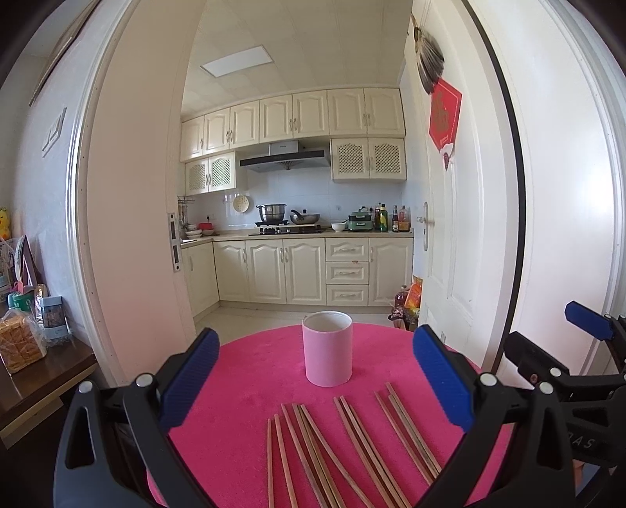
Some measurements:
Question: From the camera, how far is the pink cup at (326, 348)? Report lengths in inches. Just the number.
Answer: 13.7

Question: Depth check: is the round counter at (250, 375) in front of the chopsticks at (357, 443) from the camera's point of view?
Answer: No.

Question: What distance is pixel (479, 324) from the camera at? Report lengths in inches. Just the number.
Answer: 20.9

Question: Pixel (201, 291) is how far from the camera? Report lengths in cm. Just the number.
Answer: 225.8

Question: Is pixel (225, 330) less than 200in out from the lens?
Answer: Yes.

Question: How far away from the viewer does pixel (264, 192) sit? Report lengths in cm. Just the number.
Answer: 275.6

